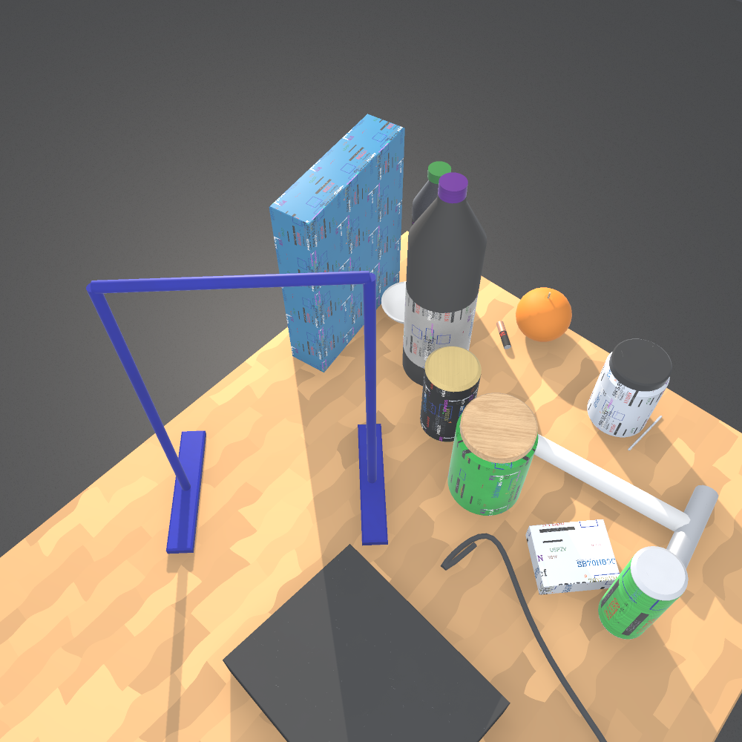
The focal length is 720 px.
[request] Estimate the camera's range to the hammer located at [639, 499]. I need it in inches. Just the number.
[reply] 33.3
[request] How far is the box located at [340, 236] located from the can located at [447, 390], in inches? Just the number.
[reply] 8.6
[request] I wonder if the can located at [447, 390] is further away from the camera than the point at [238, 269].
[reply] No.
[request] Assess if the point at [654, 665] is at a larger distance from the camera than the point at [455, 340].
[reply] No.
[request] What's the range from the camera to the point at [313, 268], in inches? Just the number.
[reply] 32.3
